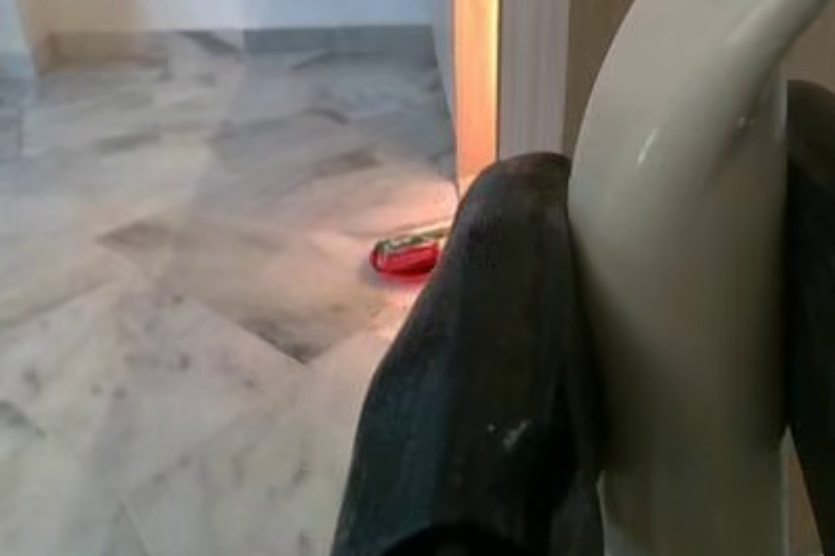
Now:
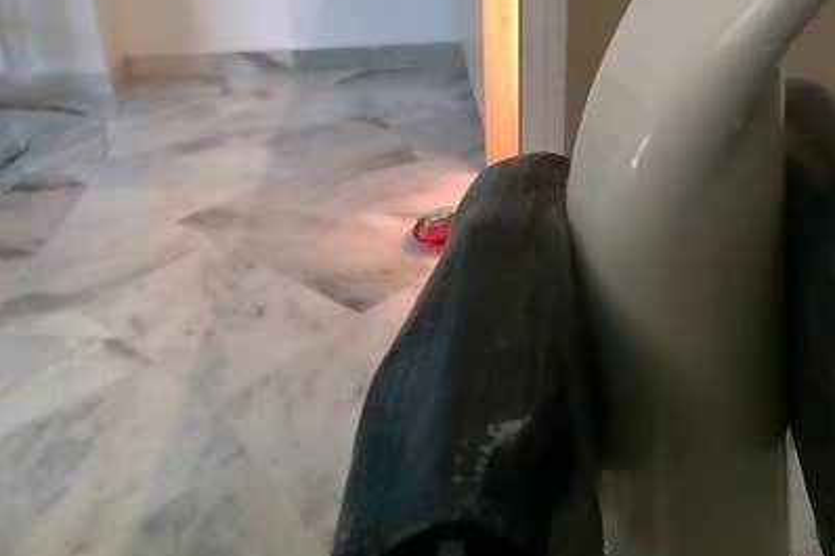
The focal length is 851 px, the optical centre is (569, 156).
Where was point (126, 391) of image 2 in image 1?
[8, 476]
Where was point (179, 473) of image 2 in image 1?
out of view
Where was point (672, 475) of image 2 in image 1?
moved
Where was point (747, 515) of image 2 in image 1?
on the gripper
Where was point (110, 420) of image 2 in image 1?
out of view
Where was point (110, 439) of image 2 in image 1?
out of view
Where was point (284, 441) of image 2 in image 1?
[201, 549]
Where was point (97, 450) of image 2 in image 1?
out of view
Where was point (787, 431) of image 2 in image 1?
on the gripper
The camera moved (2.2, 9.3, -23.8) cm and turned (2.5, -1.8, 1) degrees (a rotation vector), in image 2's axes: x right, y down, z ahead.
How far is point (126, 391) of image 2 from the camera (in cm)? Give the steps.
Match in image 1: (8, 476)
Lens distortion: small
With the camera's turn undone = (8, 476) rotated by (-2.5, 1.8, -1) degrees = (42, 522)
Disparity in y = 522 - 391 = 131 px
Pixels from centre = 522 - 156 = 366 px
Depth = (focal length * move down - pixels from centre * move ahead) / disparity = (851 * 9.3 - 366 * (-23.8)) / 131 = (7914.3 - (-8710.8)) / 131 = 16625.1 / 131 = 126.9 cm
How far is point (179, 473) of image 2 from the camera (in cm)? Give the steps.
Match in image 1: out of view, so can't triangulate
Depth by eye ~ 113.5 cm
